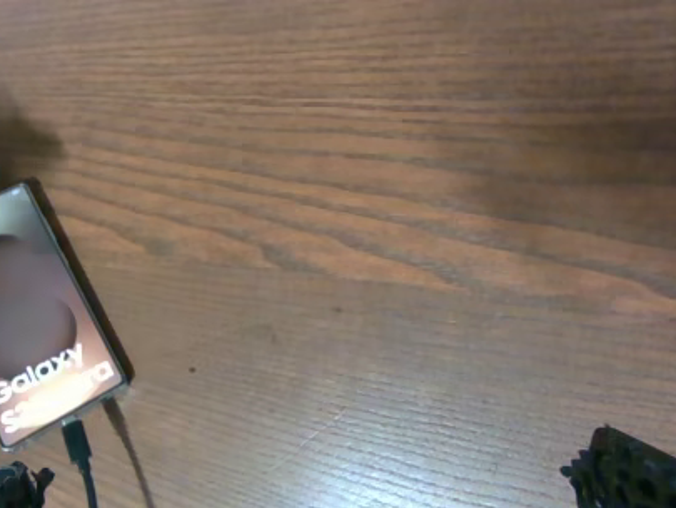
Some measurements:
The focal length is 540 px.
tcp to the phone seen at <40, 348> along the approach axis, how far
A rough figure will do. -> about 22cm
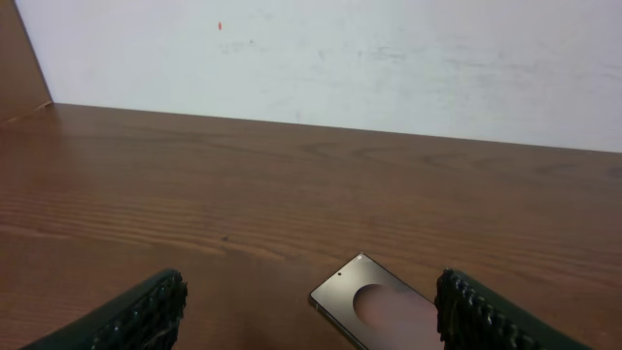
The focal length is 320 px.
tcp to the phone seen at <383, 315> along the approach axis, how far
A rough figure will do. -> about 12cm
